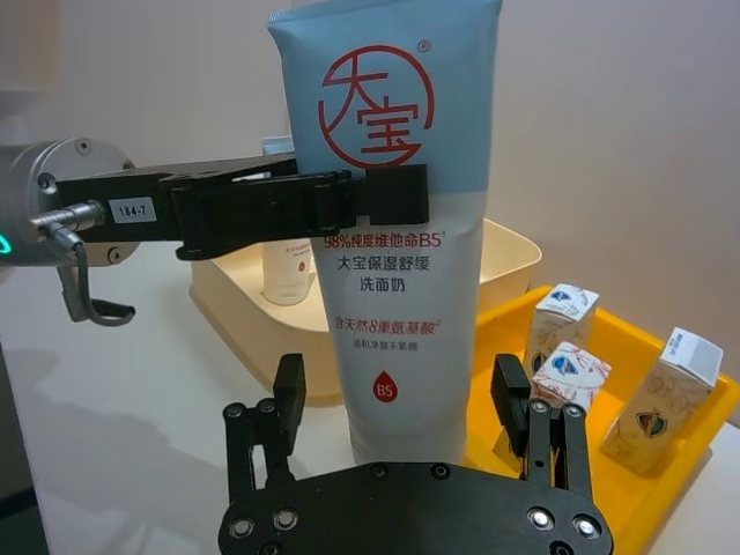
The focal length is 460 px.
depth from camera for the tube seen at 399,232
About 14.7 centimetres.
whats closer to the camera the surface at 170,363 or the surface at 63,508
The surface at 63,508.
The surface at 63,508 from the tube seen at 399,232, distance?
About 27.7 centimetres.
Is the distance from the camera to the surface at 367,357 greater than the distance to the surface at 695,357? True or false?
False.
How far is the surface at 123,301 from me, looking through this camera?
About 45.5 centimetres.
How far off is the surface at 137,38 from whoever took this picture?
About 57.9 centimetres.
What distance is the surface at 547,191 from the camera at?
About 50.9 centimetres.
